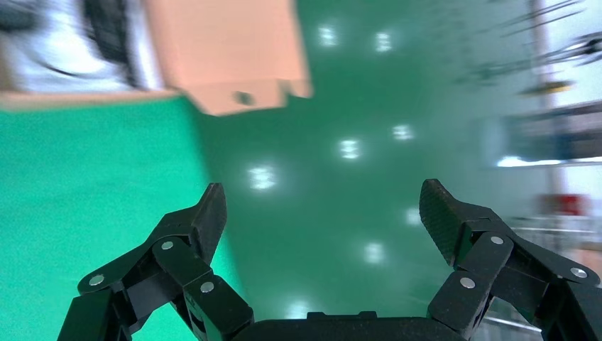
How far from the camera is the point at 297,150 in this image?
24.87 inches

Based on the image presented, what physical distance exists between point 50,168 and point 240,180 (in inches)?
10.01

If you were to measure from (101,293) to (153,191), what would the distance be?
0.376 metres

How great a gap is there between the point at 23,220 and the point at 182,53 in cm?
27.1

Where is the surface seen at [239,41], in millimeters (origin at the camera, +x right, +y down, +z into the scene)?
(-99, -206, 481)

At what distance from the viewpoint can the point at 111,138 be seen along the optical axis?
397 mm

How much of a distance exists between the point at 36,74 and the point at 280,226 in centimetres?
40.5

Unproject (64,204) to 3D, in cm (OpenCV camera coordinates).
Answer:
(-27.7, 3.6, 35.6)

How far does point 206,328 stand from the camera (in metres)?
0.077

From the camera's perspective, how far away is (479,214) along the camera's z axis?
11.6cm

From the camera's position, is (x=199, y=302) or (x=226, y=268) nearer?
(x=199, y=302)

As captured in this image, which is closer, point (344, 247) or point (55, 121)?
point (55, 121)

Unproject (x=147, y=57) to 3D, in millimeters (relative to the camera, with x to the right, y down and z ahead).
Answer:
(-220, -165, 434)

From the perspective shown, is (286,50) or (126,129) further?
(286,50)

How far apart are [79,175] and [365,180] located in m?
0.603

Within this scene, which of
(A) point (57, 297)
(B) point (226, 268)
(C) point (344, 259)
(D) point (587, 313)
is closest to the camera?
(D) point (587, 313)

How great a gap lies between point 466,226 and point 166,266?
0.101 m

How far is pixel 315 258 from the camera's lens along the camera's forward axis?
633mm

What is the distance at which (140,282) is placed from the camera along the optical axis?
3.67 inches

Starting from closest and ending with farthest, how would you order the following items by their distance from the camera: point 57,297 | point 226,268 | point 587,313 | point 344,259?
point 587,313 → point 57,297 → point 226,268 → point 344,259

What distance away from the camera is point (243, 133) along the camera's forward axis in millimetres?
541

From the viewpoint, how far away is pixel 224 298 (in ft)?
0.256

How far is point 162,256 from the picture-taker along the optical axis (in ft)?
0.312
